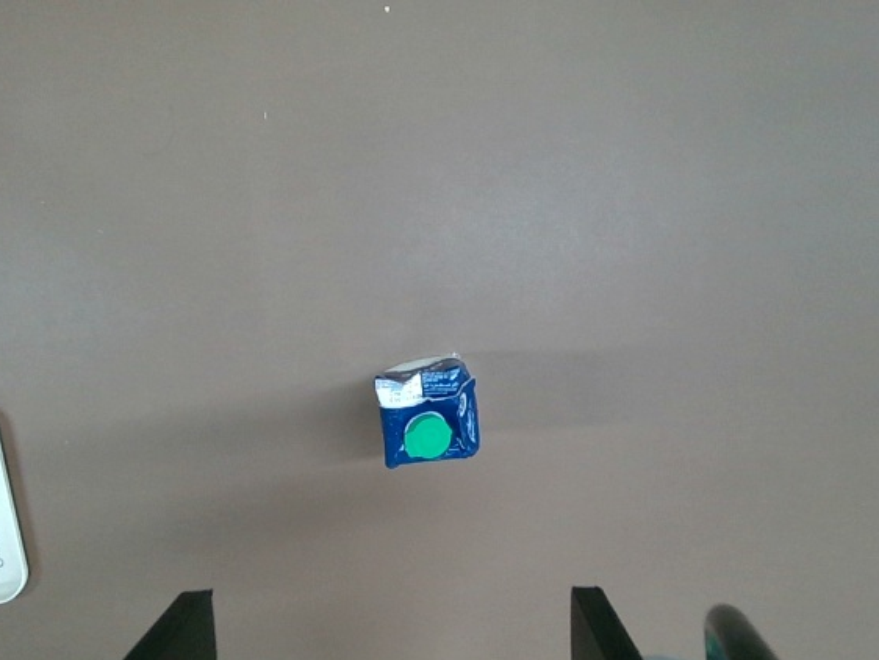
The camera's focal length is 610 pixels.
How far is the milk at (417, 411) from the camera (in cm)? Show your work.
True size ≈ 7.3 cm
Opposite edges: (380, 417), (476, 403)
Size in the image = √((476 - 380)² + (417 - 403)²) = 97 px
Distance from the camera = focal length · true size / size in the image = 610 · 7.3 / 97 = 45.9 cm
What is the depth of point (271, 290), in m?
0.614
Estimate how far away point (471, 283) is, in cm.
61.3
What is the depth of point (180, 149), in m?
0.597
